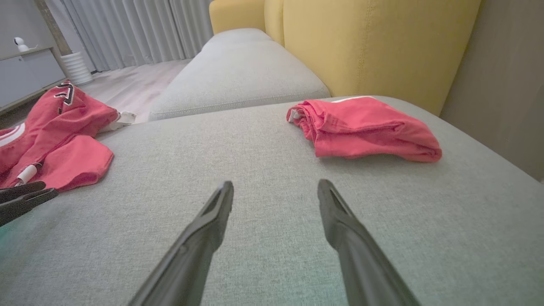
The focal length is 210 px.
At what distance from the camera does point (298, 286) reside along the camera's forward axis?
15.6 centimetres

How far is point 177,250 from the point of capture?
2.71 inches

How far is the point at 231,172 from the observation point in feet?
0.822

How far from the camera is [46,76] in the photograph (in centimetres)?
203.8

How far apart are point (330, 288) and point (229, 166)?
0.171 m

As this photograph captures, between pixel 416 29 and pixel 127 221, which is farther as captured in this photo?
pixel 416 29

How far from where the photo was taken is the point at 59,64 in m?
2.210

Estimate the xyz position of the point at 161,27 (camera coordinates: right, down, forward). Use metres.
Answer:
(-1.653, -2.128, 3.044)

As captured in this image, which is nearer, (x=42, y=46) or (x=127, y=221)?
(x=127, y=221)

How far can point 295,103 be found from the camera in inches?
17.18

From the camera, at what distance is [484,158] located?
25.6 cm

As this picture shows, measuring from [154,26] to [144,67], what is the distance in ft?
2.047

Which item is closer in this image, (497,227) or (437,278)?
(437,278)

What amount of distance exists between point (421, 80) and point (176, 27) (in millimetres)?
3667

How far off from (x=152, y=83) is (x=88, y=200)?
2465mm

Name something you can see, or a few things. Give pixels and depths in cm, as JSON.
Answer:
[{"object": "yellow backrest", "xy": [373, 46], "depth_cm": 49.1}]

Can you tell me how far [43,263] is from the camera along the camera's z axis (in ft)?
0.585

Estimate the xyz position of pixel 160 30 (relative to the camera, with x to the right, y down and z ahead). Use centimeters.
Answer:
(-167.9, -210.0, 306.0)
